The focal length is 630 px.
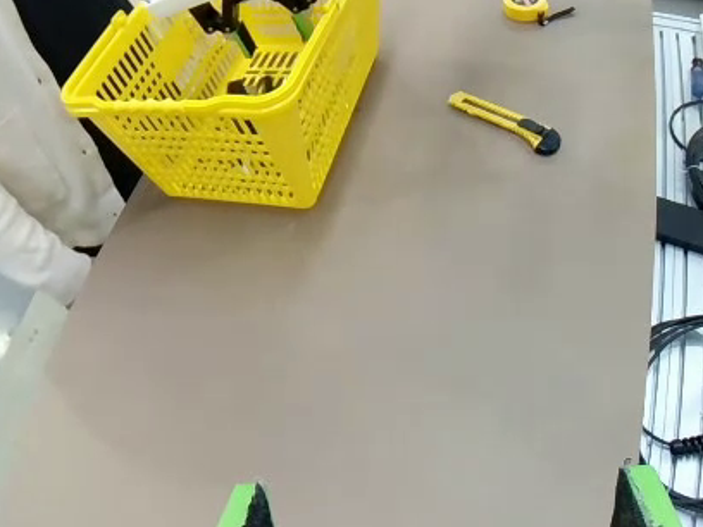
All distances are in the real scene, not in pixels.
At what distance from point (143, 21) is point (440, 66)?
364 mm

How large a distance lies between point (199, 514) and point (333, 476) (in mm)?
126

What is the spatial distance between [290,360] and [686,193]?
57.3cm

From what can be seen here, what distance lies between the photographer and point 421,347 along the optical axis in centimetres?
55.1

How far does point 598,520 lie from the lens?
43.5 cm

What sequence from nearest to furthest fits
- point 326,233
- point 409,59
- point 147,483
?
point 147,483 < point 326,233 < point 409,59

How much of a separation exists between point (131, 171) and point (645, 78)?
0.69 m

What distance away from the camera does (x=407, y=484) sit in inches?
19.13

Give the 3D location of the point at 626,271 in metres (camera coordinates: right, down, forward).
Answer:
(0.260, 0.005, 0.551)

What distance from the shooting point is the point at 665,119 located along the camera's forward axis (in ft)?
2.73

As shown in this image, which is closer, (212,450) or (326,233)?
(212,450)

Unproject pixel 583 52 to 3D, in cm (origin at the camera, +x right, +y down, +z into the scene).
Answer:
(29.1, -27.5, 73.0)

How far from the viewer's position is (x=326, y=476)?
19.82 inches

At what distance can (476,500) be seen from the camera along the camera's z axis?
1.531ft

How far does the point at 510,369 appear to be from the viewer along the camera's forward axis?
20.54 inches

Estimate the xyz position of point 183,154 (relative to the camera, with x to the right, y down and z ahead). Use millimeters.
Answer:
(-166, -108, 594)

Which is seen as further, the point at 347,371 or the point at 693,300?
the point at 693,300

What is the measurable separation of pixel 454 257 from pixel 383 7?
0.45 meters

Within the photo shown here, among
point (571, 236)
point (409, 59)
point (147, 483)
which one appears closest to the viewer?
point (147, 483)

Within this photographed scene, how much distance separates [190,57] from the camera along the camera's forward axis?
0.72 metres

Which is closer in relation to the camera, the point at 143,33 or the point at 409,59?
the point at 143,33

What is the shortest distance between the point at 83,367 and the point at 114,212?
0.27 metres

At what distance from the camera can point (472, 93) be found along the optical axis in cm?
71.8
